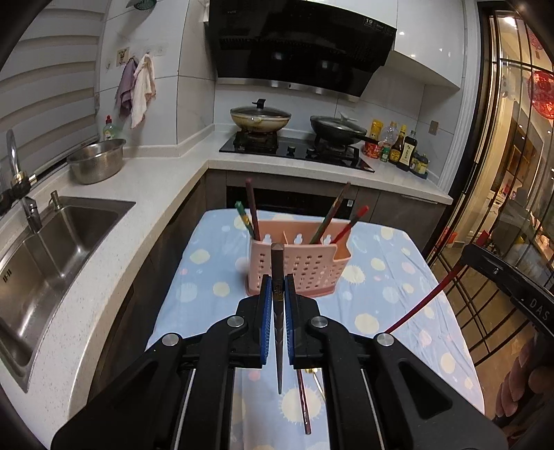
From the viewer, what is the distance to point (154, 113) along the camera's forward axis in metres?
0.689

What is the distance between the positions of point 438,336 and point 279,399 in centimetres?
37.8

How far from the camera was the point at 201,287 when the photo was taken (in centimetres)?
38.9

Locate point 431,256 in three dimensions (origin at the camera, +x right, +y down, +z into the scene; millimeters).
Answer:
(1009, 210, 1116)

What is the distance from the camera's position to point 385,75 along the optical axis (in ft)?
3.431

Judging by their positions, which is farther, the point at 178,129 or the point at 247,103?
the point at 247,103

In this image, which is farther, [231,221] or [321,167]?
[321,167]

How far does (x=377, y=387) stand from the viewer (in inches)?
1.98

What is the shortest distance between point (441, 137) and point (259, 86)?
1.205 meters

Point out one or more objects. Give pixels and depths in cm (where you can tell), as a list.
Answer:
- pink perforated utensil basket (298, 270)
- dark brown chopstick (277, 273): 11.3 cm
- glass door (502, 208)
- red chopstick (421, 305)
- sink (52, 235)

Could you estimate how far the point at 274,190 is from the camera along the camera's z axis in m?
0.924

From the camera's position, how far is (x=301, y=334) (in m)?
0.075

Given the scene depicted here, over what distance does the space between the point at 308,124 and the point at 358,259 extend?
1061 millimetres

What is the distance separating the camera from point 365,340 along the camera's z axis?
0.070m

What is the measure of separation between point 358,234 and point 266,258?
0.383 meters

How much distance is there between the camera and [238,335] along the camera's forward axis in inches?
2.87

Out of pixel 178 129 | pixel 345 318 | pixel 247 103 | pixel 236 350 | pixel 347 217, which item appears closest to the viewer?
pixel 236 350

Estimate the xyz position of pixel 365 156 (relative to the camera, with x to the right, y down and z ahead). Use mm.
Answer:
(554, -428, 1216)
